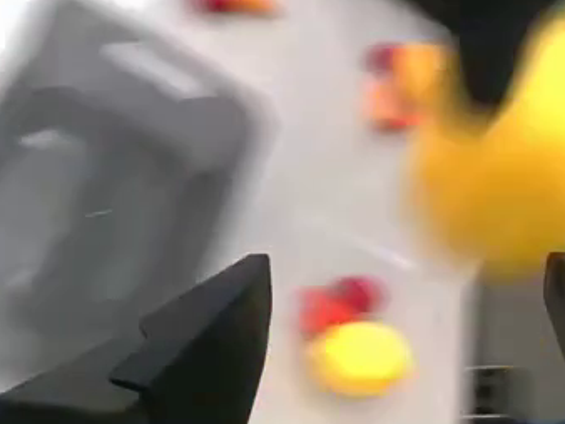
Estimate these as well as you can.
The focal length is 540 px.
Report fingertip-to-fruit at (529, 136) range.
approx 2 inches
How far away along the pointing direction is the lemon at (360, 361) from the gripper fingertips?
Close to 8 inches.
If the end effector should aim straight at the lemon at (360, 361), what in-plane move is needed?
Jog 0 inches to the left and 7 inches down.
